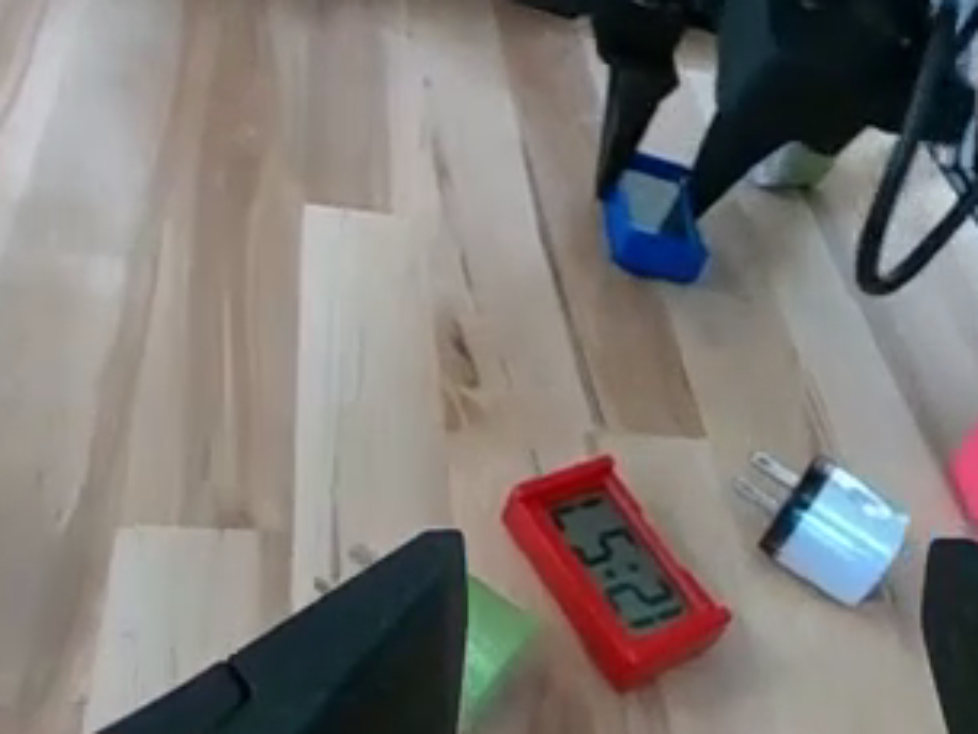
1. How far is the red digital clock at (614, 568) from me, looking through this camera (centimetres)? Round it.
~29 centimetres
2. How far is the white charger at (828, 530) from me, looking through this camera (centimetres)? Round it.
~30 centimetres
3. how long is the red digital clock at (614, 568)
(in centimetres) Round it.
~7 centimetres
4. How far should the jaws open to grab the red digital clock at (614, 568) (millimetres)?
~36 millimetres
